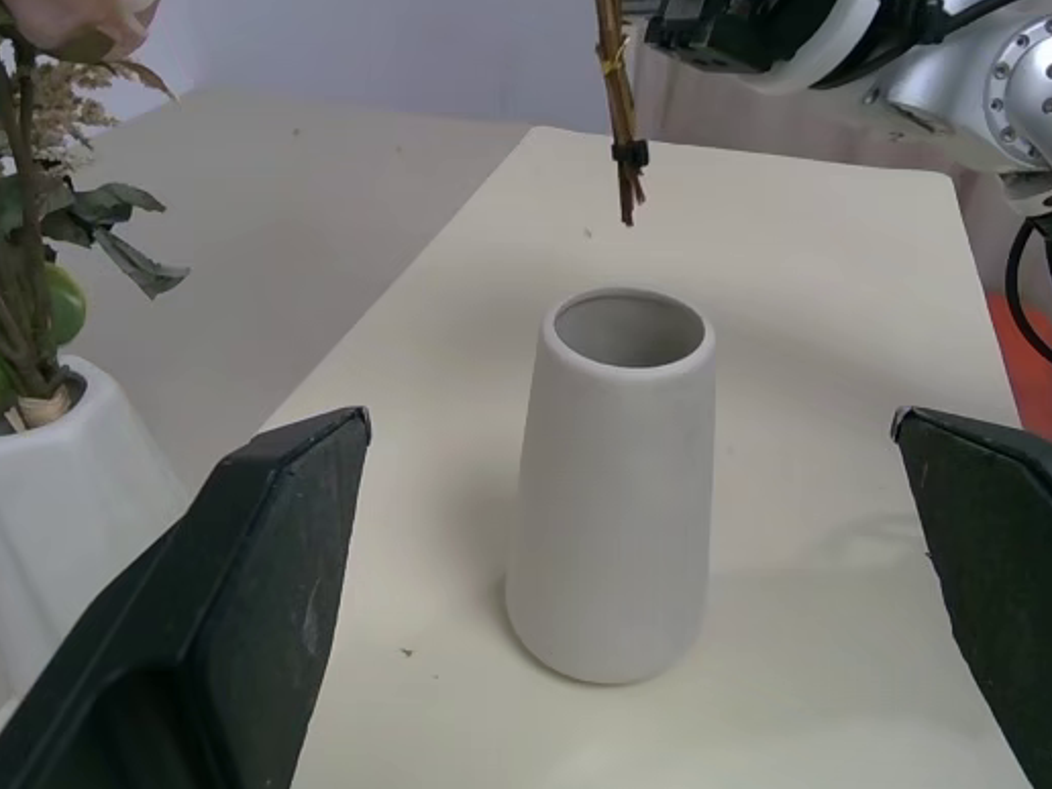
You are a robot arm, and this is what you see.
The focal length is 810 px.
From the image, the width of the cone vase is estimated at 7 centimeters.
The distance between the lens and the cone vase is 25 centimeters.
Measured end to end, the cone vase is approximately 15 centimeters.
